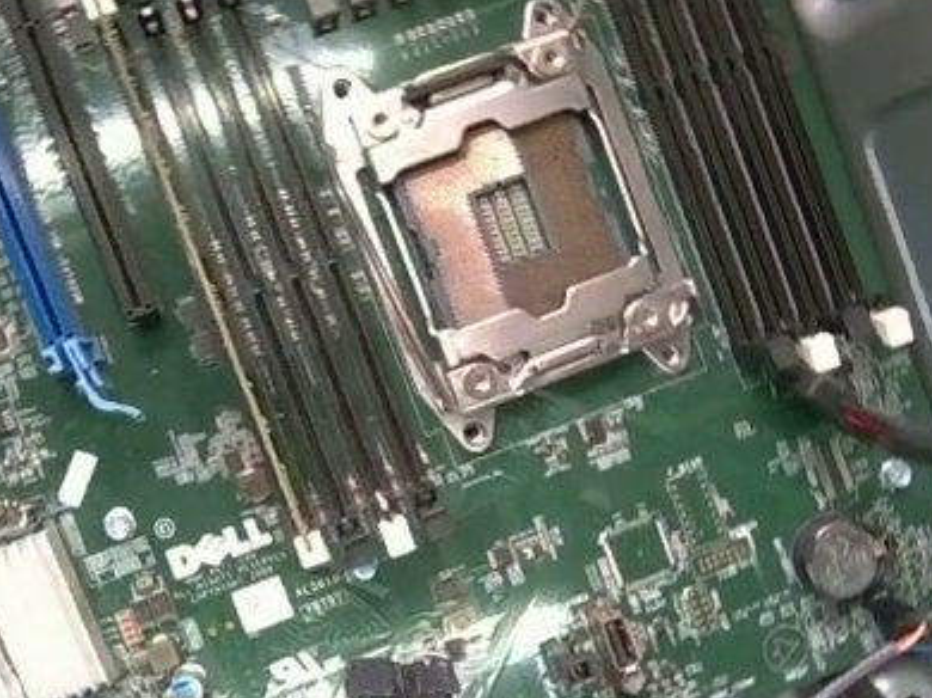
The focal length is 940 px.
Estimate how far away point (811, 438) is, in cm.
25.3
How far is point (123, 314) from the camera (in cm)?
24.0
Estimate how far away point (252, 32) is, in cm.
23.6
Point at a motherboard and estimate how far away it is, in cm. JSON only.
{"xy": [166, 292], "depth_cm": 24.1}
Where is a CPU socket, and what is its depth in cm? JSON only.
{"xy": [510, 225], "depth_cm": 24.4}
